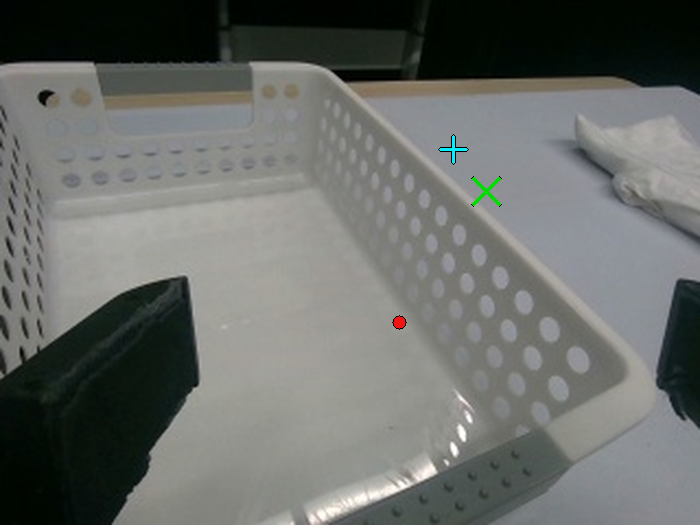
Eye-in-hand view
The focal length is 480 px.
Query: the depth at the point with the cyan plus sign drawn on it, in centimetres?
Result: About 40.5cm.
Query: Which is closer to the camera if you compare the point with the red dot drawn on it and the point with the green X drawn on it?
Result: The point with the red dot drawn on it.
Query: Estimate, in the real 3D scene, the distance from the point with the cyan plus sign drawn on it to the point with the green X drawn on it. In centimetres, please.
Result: About 6.7cm.
